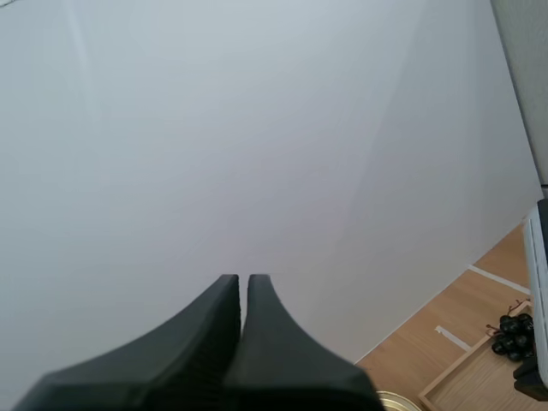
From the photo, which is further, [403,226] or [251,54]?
[403,226]

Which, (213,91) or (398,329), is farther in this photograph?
(398,329)

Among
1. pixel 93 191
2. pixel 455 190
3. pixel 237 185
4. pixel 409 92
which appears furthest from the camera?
pixel 455 190

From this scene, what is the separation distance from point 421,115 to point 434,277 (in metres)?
0.344

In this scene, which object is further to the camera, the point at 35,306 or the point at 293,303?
the point at 293,303

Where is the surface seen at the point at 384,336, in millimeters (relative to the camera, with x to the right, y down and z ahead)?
(223, 282, 694)

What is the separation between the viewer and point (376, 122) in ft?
1.886

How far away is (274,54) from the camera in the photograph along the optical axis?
0.493 meters

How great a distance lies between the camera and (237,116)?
0.493 meters

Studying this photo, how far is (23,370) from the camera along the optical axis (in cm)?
46.7

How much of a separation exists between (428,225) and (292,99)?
0.378 meters

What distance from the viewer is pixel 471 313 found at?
64.2 cm

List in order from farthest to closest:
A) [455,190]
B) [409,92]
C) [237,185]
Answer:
[455,190] → [409,92] → [237,185]

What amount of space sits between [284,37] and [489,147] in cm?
48.2

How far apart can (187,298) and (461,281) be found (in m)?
0.572

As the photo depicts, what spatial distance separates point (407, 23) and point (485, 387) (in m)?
0.602

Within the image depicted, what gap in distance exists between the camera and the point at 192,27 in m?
0.449

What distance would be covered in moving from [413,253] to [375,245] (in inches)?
3.84

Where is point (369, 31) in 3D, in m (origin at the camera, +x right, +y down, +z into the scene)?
(0.148, -0.275, 0.537)

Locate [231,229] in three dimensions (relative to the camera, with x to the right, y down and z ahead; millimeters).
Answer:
(-73, 44, 525)

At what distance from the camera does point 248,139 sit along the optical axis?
50.6 cm

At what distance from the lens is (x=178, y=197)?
489mm

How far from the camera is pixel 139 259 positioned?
0.489 meters
